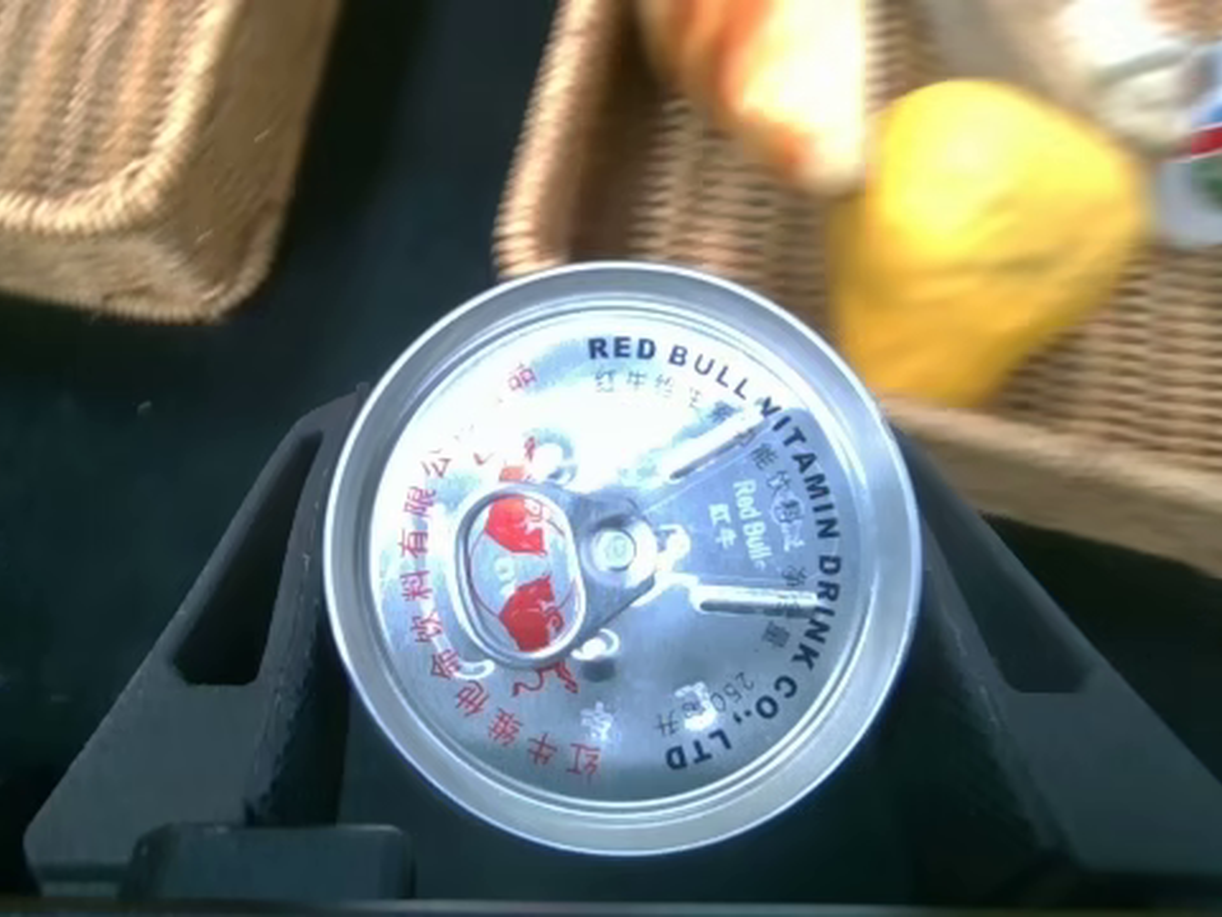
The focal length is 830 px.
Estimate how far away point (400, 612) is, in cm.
9.1
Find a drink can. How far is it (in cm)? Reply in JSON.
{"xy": [622, 592], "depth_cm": 9.1}
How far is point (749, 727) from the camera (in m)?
0.088
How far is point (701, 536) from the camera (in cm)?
9.2
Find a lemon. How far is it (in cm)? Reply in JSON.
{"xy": [989, 235], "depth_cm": 18.2}
